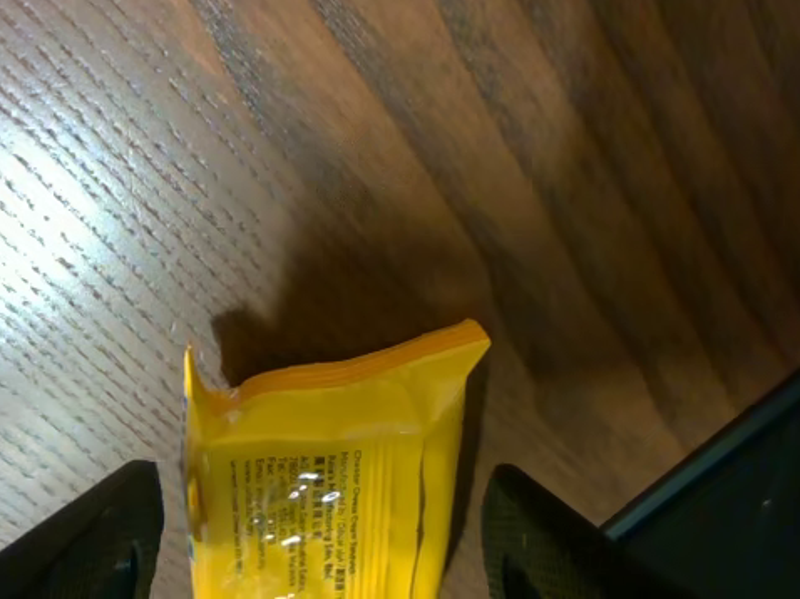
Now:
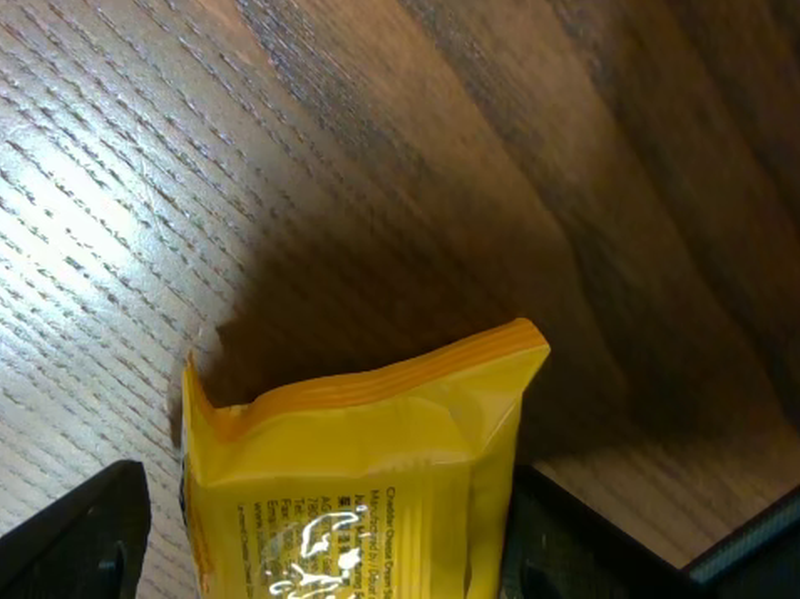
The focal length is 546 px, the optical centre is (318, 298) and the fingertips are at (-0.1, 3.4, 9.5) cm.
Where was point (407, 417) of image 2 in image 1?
[373, 396]
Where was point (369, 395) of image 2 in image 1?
[342, 379]
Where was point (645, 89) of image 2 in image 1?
[543, 143]
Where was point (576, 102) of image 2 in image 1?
[489, 151]
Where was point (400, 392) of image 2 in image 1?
[368, 377]
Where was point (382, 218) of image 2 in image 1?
[332, 236]
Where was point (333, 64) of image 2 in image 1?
[296, 109]
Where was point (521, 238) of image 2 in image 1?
[445, 256]
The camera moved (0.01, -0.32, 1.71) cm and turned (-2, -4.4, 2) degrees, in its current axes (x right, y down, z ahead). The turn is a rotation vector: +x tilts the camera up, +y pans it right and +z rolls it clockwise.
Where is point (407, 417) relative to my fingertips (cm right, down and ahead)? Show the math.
In image 1: (373, 396)
Lens distortion: small
Corrected for the turn = (373, 396) rotated by (2, 4.4, -2) degrees = (418, 375)
Shift in y = 375 - 417 = -42 px
Pixels from centre = 375 - 298 = 77 px
Depth = (focal length · move down - pixels from centre · move ahead) / shift = (546 · (-0.32) - 77 · 1.71) / (-42) = (-174.72 - 131.67) / (-42) = -306.39 / (-42) = 7.3 cm
Right of the camera = (x - centre x) · depth / focal length = (407 - 318) · 7.3 / 546 = 1.2 cm
Down from the camera = (y - centre y) · depth / focal length = (417 - 298) · 7.3 / 546 = 1.6 cm
Offset = (right, down, depth) - fingertips = (1.2, 1.6, 7.3) - (-0.1, 3.4, 9.5) = (1.3, -1.8, -2.2) cm
Would the fingertips close on that exact spot? no
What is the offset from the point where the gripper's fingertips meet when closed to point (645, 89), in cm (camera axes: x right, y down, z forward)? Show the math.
In image 1: (543, 143)
Lens distortion: small
Corrected for the turn = (543, 143) rotated by (2, 4.4, -2) degrees = (590, 107)
Shift in x = 590 - 645 = -55 px
Pixels from centre = 590 - 318 = 272 px
Depth = (focal length · move right - pixels from centre · move ahead) / shift = (546 · 0.01 - 272 · 1.71) / (-55) = (5.46 - 465.12) / (-55) = -459.66 / (-55) = 8.4 cm
Right of the camera = (x - centre x) · depth / focal length = (645 - 318) · 8.4 / 546 = 5.0 cm
Down from the camera = (y - centre y) · depth / focal length = (89 - 298) · 8.4 / 546 = -3.2 cm
Offset = (right, down, depth) - fingertips = (5.0, -3.2, 8.4) - (-0.1, 3.4, 9.5) = (5.1, -6.6, -1.1) cm
Would the fingertips close on that exact spot? no
